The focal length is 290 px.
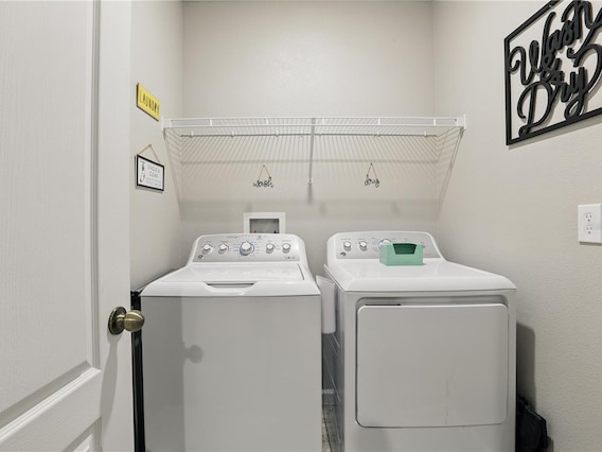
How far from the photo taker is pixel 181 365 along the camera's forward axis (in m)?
1.13

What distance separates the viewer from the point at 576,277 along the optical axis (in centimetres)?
109

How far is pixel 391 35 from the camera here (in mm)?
2061

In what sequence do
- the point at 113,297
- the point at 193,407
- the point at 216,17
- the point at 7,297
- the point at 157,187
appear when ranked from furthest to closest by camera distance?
the point at 216,17 → the point at 157,187 → the point at 193,407 → the point at 113,297 → the point at 7,297

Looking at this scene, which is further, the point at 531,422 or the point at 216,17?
the point at 216,17

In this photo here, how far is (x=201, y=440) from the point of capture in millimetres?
1135

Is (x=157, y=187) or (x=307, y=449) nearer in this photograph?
(x=307, y=449)

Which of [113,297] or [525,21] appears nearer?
[113,297]

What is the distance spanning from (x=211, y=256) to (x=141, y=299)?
557 millimetres

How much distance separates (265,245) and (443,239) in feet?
4.01

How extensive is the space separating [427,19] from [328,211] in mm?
1527

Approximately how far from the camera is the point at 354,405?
1.16 meters

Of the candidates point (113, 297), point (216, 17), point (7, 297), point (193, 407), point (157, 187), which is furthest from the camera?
point (216, 17)

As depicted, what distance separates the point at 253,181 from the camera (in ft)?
6.62

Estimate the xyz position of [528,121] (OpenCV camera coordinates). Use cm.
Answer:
(98, -45, 129)

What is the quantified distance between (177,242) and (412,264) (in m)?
1.48

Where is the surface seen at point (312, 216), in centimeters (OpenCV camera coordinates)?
(7, -6, 204)

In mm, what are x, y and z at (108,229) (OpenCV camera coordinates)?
(-466, 9, 676)

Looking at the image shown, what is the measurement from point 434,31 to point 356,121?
0.88m

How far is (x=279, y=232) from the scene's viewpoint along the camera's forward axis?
2.00 meters

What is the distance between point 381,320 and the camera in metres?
1.14

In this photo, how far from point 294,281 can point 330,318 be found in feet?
0.87

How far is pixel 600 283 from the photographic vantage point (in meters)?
1.01
